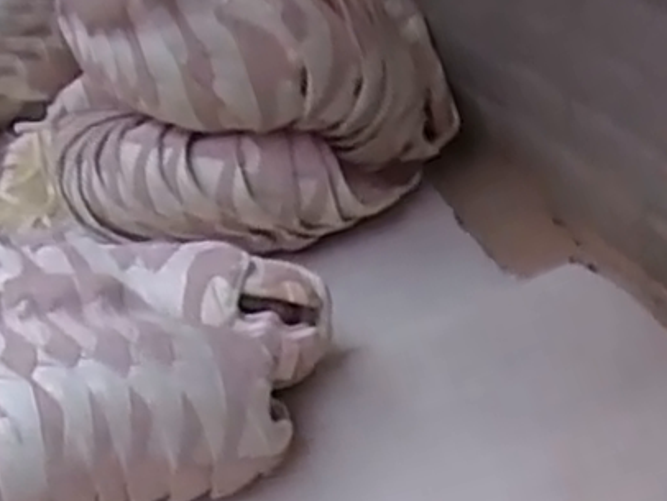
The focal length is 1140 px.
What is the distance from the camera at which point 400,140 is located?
1.27 metres

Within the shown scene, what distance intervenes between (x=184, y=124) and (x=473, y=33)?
44.0 centimetres

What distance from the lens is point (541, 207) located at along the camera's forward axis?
4.172ft

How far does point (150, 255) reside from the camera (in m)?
1.02

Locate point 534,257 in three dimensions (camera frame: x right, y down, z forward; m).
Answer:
(0.222, 0.007, 1.265)

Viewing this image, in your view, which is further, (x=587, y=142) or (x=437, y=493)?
(x=587, y=142)

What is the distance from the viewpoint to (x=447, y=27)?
1.42 metres

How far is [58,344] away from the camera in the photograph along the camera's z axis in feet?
2.85

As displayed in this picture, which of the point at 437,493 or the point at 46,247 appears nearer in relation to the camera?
the point at 437,493

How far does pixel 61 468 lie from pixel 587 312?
1.604 ft

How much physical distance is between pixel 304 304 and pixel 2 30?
78.0 cm

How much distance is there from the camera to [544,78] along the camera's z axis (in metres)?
1.13

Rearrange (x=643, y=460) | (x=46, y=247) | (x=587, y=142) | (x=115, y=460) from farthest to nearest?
(x=587, y=142)
(x=46, y=247)
(x=643, y=460)
(x=115, y=460)

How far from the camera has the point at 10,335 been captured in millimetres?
884

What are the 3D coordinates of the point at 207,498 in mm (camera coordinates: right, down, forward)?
(-99, 196, 905)

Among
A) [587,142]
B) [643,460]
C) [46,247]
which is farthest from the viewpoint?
[587,142]

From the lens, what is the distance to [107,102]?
4.525 feet

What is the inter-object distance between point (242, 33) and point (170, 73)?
9.5 centimetres

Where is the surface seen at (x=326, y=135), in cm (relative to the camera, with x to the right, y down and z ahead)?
(-0.8, -12.1, 119.9)

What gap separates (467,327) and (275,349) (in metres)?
0.20

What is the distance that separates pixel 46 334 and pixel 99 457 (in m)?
0.11

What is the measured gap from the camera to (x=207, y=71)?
1179 mm

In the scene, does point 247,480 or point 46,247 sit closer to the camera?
point 247,480
